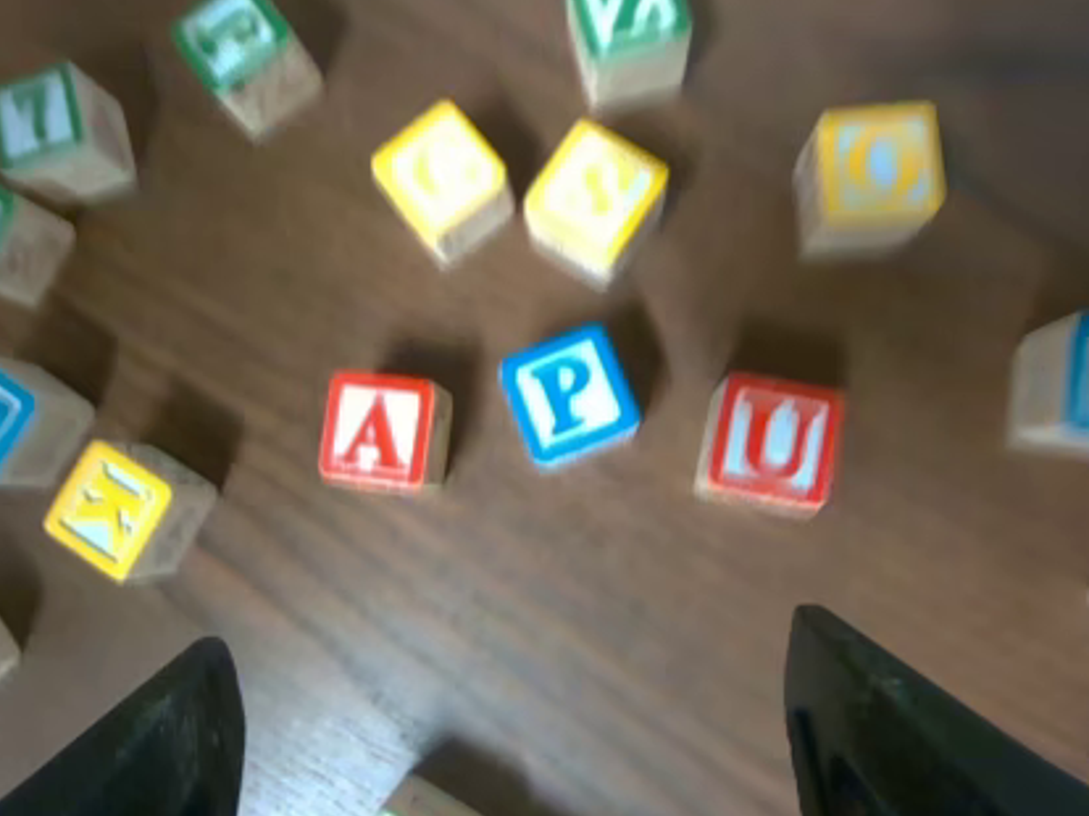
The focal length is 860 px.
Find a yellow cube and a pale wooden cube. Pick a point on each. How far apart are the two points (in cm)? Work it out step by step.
Yellow cube: at (440, 175), depth ≈ 24.2 cm
Pale wooden cube: at (56, 114), depth ≈ 26.3 cm
Offset in the image plane ≈ 12.3 cm
Depth offset = 26.3 - 24.2 = 2.1 cm
Distance = √(offset in the image plane² + depth offset²) = √(12.3² + 2.1²) = 12.5 cm
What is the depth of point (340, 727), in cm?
25.4
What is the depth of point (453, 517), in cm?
25.8
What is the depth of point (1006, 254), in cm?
24.6
